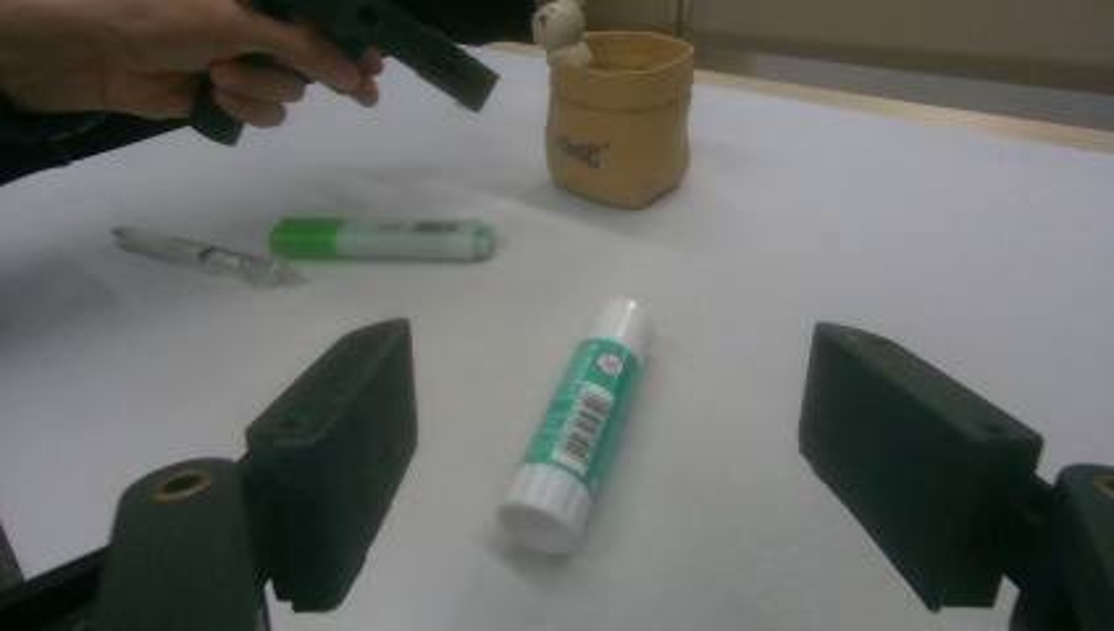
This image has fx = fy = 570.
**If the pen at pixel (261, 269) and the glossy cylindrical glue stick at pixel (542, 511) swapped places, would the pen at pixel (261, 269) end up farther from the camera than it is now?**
no

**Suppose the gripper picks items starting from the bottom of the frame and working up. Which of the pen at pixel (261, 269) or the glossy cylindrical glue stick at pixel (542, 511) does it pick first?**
the glossy cylindrical glue stick

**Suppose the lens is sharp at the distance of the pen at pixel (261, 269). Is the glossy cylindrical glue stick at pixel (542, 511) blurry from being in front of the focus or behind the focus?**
in front of the focus

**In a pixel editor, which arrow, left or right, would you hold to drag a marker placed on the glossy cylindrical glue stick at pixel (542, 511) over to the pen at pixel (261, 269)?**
left

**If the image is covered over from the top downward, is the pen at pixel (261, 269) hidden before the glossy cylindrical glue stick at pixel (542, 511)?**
yes

